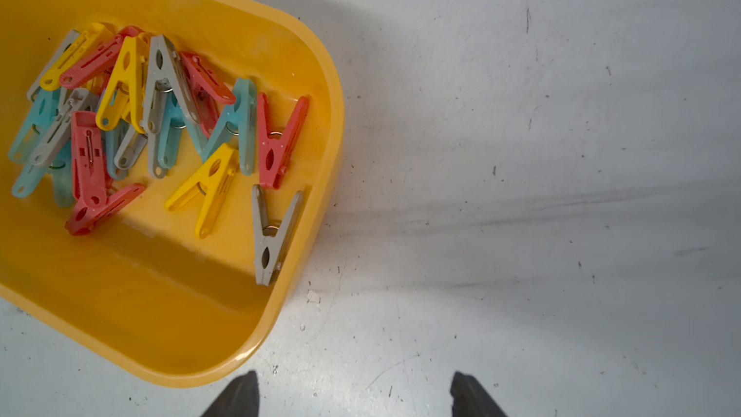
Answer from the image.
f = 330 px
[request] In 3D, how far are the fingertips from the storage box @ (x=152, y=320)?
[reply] approximately 139 millimeters
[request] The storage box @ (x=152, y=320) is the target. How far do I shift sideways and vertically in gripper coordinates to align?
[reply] left 112 millimeters, then down 43 millimeters
